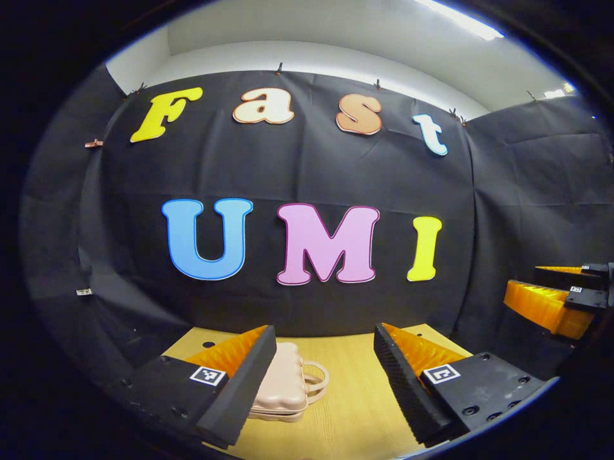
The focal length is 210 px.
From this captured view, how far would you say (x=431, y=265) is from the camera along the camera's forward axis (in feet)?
2.250

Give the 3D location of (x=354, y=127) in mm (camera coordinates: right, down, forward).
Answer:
(158, -419, 645)

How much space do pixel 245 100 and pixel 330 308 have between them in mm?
903

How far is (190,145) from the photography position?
1.886ft

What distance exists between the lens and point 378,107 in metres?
0.653

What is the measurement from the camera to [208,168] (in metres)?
0.587

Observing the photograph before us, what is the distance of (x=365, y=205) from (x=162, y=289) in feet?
2.635

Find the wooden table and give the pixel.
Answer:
[356,409]

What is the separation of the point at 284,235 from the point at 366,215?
0.267 meters

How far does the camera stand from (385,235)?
66.8cm

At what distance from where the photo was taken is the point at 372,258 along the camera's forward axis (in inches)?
26.21

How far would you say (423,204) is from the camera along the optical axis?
0.682 meters

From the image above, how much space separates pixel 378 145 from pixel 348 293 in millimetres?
602

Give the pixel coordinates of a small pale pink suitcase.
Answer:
(284,385)

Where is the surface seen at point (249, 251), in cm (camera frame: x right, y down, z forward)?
(-18.0, 7.4, 62.0)

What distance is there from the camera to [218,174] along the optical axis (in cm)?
59.3
